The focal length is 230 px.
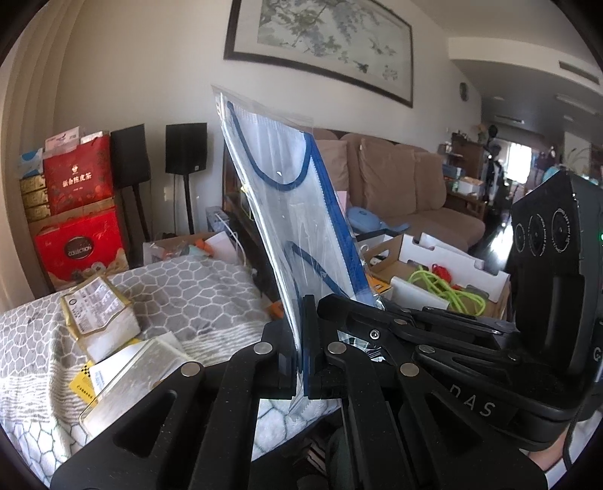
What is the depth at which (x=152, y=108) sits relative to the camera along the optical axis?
0.813 metres

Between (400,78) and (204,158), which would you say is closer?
(204,158)

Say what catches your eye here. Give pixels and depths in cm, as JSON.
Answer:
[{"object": "open cardboard box", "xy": [452, 259], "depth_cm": 38.2}, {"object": "patterned blanket", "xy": [196, 294], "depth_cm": 34.3}, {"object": "face mask", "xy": [286, 196], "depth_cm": 15.2}]

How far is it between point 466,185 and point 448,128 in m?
0.836

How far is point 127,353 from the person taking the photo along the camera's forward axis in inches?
8.09

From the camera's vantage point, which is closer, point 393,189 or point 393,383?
point 393,383

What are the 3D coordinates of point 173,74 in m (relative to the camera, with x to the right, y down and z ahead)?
(-0.611, -0.816, 0.789)

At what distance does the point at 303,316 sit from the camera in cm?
10.1

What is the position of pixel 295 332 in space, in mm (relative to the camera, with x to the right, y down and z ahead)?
(-2, 36, 90)

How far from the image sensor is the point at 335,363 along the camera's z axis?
2.85 inches

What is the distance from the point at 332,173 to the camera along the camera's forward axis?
112.1 centimetres

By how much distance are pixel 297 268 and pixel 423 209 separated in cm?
177.6

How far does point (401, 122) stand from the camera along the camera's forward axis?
5.624ft

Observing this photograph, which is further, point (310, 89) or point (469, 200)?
point (469, 200)

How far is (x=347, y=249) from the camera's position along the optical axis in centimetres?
15.0

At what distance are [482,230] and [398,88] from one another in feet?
4.568

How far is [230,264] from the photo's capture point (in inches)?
17.74

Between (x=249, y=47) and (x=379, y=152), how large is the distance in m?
1.018
